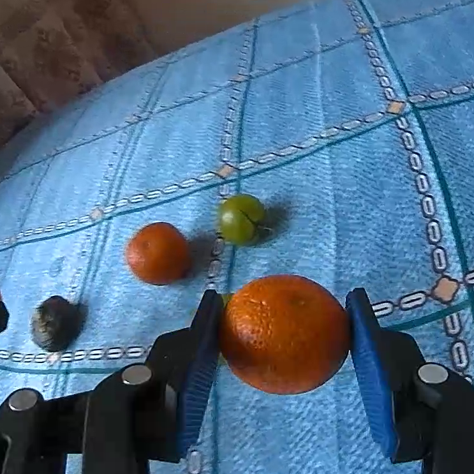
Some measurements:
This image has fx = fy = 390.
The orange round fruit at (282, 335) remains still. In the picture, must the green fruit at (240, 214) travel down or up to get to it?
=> Down.
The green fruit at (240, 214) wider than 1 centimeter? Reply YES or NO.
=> YES.
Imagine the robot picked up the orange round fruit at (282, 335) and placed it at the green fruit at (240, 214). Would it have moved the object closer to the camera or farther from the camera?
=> Farther.
